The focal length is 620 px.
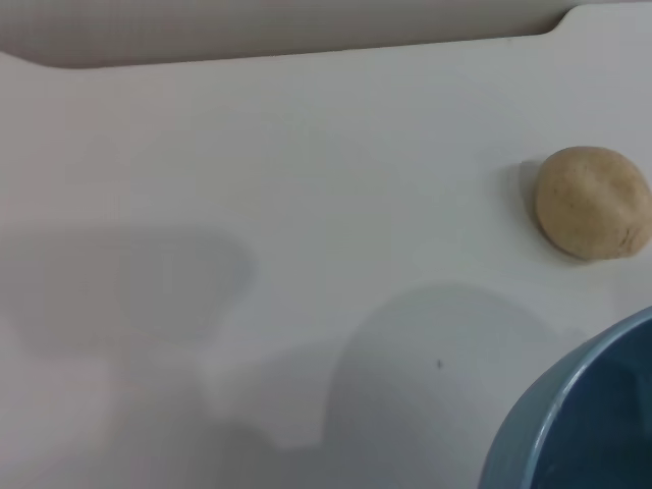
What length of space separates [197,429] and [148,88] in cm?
16.5

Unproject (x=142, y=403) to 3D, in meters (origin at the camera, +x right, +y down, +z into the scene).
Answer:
(-0.068, 0.060, 0.240)

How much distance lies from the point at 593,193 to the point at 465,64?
11.8 cm

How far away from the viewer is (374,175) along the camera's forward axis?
325mm

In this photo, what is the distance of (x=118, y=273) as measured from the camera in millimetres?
259

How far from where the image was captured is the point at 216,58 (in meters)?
0.362

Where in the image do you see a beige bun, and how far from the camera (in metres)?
[593, 203], 0.321 metres

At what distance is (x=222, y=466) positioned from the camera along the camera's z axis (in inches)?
9.40

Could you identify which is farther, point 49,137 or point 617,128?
point 617,128

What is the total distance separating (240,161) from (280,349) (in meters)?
0.096

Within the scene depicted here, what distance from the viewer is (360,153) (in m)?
0.329

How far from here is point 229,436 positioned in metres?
0.244

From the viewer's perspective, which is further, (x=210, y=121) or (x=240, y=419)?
(x=210, y=121)

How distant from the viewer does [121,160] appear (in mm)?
282

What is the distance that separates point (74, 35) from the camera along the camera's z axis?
0.309 metres

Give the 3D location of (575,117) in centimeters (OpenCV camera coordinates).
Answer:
(16.2, -8.2, 39.6)

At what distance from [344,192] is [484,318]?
9.3 cm

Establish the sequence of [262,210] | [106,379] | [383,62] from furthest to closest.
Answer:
[383,62]
[262,210]
[106,379]
